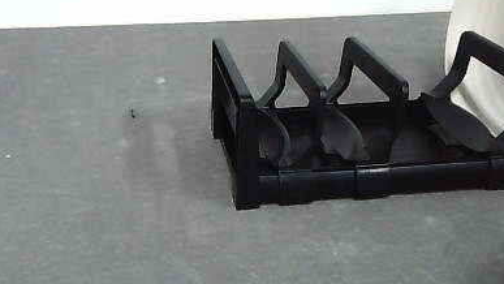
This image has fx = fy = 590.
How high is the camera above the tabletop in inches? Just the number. 8.5
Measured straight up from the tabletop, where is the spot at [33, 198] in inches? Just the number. 0.0
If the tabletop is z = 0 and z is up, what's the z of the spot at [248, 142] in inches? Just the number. 1.8
